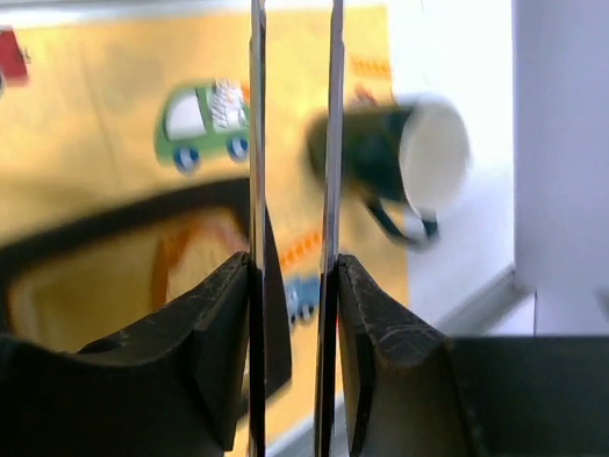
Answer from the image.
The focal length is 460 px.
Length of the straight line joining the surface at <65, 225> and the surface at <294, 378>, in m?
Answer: 0.256 m
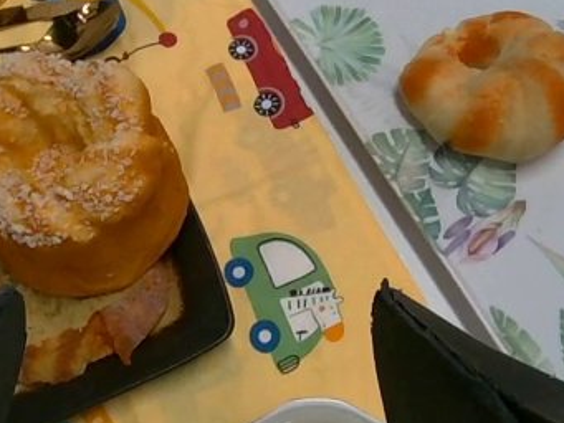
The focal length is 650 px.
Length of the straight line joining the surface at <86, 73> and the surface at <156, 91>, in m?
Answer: 0.130 m
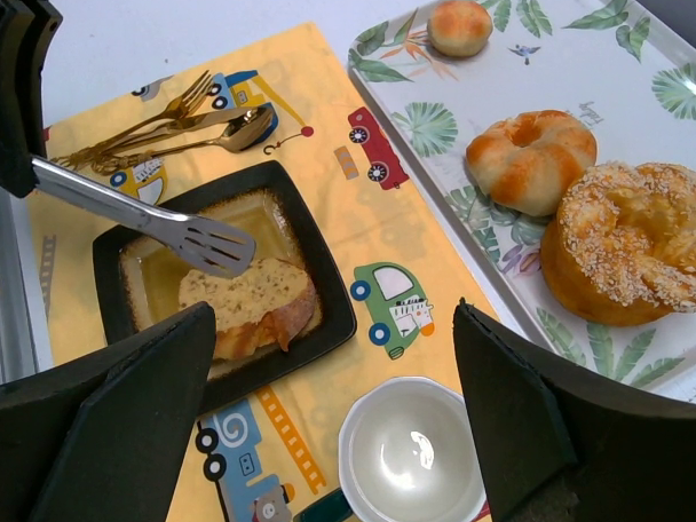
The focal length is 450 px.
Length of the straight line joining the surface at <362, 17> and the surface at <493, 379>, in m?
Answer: 0.529 m
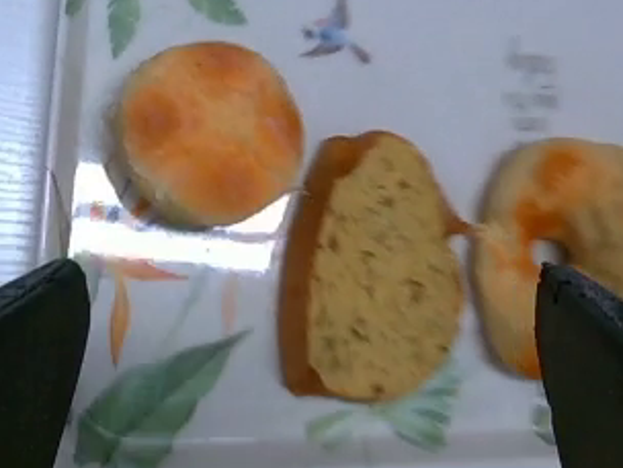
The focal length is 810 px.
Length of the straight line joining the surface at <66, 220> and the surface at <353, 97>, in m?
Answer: 0.127 m
